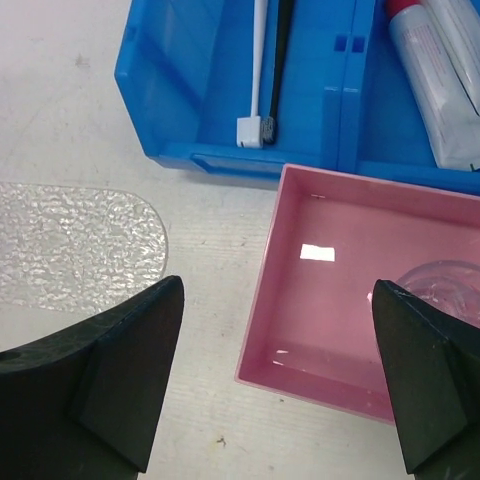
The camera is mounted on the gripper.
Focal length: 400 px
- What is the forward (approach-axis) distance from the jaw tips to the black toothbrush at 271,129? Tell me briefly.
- Roughly 203 millimetres.
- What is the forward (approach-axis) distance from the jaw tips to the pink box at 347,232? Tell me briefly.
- Roughly 131 millimetres.
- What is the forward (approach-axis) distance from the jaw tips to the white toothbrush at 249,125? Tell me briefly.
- Roughly 208 millimetres.
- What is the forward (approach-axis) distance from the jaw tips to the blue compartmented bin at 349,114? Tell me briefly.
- Roughly 128 millimetres.
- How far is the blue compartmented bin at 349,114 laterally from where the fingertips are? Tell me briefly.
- 42 millimetres to the right or so.
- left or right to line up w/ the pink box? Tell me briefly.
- I'd say right.
